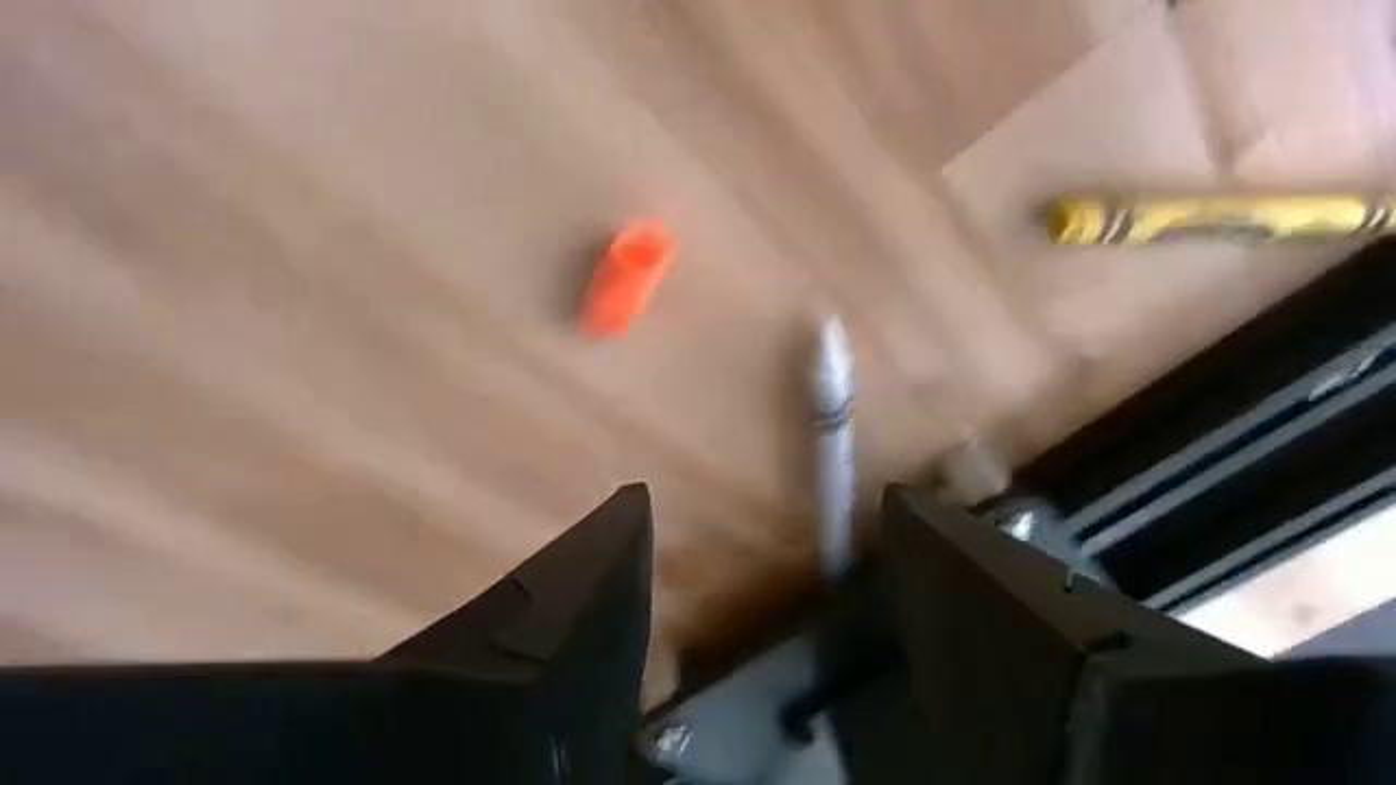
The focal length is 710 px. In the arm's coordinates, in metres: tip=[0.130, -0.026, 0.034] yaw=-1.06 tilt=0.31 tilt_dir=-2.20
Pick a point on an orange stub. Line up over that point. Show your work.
Orange stub: pixel (627, 278)
Going straight down, the gripper lands at: (731, 335)
Offset right in the picture ≈ -0.020 m
Offset up in the picture ≈ 0.017 m
Picture right, in the arm's axes = (cos(yaw), sin(yaw)) = (cos(-1.06), sin(-1.06)) = (0.489, -0.872)
Picture up, in the arm's axes = (-sin(yaw), cos(yaw)) = (0.872, 0.489)
Move = offset right × picture right + offset up × picture up = -0.020 × (0.489, -0.872) + 0.017 × (0.872, 0.489) = (0.005, 0.026) m
Target = tip + move = (0.130, -0.026) + (0.005, 0.026) = (0.135, 0.000) m
Distance to move = √(0.005² + 0.026²) = 0.026 m
Lined up to begin with (within 0.02 m)? 0.026 ≥ 0.02, so no
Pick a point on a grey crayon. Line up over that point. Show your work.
Grey crayon: pixel (829, 439)
Going straight down, the gripper lands at: (731, 335)
Offset right in the picture ≈ 0.025 m
Offset up in the picture ≈ -0.030 m
Picture right, in the arm's axes = (cos(yaw), sin(yaw)) = (cos(-1.06), sin(-1.06)) = (0.489, -0.872)
Picture up, in the arm's axes = (-sin(yaw), cos(yaw)) = (0.872, 0.489)
Move = offset right × picture right + offset up × picture up = 0.025 × (0.489, -0.872) + (-0.030) × (0.872, 0.489) = (-0.014, -0.036) m
Target = tip + move = (0.130, -0.026) + (-0.014, -0.036) = (0.116, -0.062) m
Distance to move = √((-0.014)² + (-0.036)²) = 0.039 m
Lined up to begin with (within 0.02 m)? 0.039 ≥ 0.02, so no
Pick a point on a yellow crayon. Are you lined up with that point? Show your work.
Yellow crayon: pixel (1216, 216)
Going straight down, the gripper lands at: (731, 335)
Offset right in the picture ≈ 0.103 m
Offset up in the picture ≈ 0.022 m
Picture right, in the arm's axes = (cos(yaw), sin(yaw)) = (cos(-1.06), sin(-1.06)) = (0.489, -0.872)
Picture up, in the arm's axes = (-sin(yaw), cos(yaw)) = (0.872, 0.489)
Move = offset right × picture right + offset up × picture up = 0.103 × (0.489, -0.872) + 0.022 × (0.872, 0.489) = (0.070, -0.079) m
Target = tip + move = (0.130, -0.026) + (0.070, -0.079) = (0.200, -0.105) m
Distance to move = √(0.070² + (-0.079)²) = 0.106 m
Lined up (within 0.02 m)? 0.106 ≥ 0.02, so no
